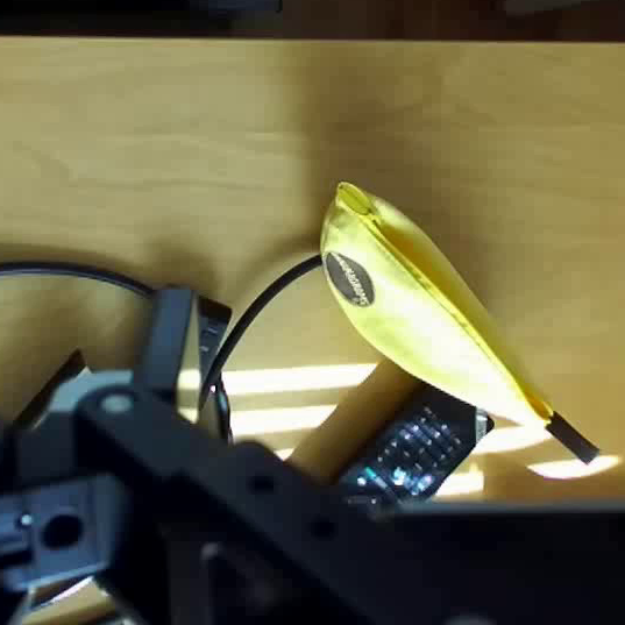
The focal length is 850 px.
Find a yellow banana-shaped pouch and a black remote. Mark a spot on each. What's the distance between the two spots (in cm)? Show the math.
Yellow banana-shaped pouch: pixel (411, 306), depth ≈ 54.1 cm
Black remote: pixel (432, 434), depth ≈ 58.7 cm
Difference in the image plane ≈ 9.6 cm
Depth difference = 58.7 - 54.1 = 4.6 cm
Distance = √(difference in the image plane² + depth difference²) = √(9.6² + 4.6²) = 10.6 cm
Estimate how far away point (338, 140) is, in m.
0.575
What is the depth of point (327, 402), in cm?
59.1
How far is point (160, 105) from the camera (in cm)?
54.4
